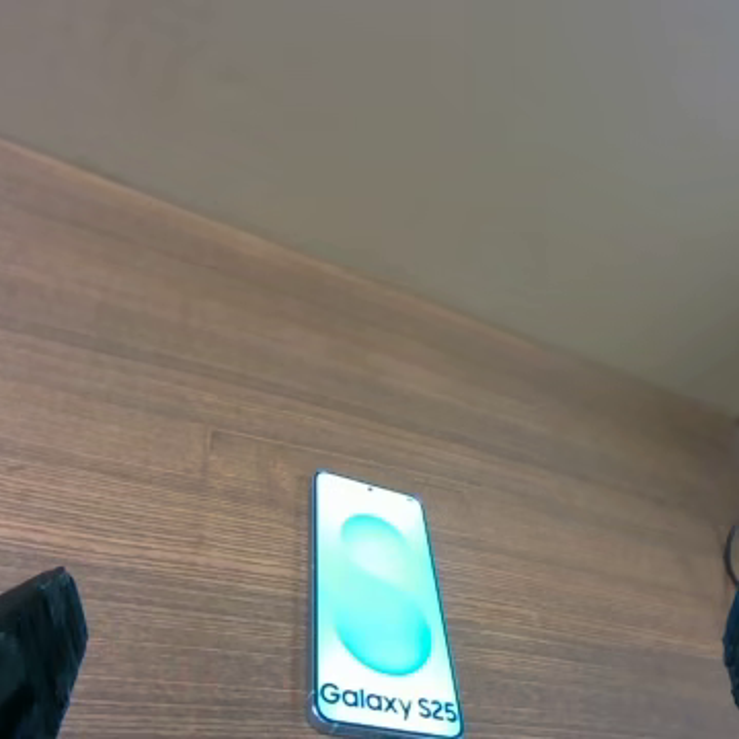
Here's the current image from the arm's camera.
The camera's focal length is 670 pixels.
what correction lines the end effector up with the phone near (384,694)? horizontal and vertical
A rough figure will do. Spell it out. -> Left: zero inches and down: seven inches.
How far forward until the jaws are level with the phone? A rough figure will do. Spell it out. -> Five inches.
